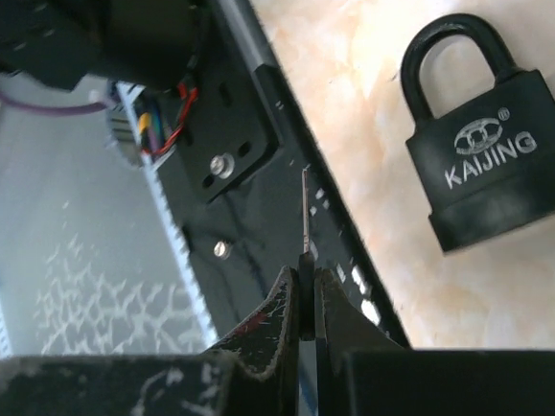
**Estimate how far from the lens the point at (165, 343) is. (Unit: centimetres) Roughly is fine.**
The point at (165, 343) sits about 30 centimetres away.

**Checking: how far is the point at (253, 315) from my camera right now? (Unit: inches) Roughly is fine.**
Maybe 4 inches.

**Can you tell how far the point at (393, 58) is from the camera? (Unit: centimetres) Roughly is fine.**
About 18 centimetres.

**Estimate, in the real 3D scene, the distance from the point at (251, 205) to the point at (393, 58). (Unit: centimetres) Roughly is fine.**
It's about 11 centimetres.

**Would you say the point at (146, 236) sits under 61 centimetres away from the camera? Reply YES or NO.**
YES.

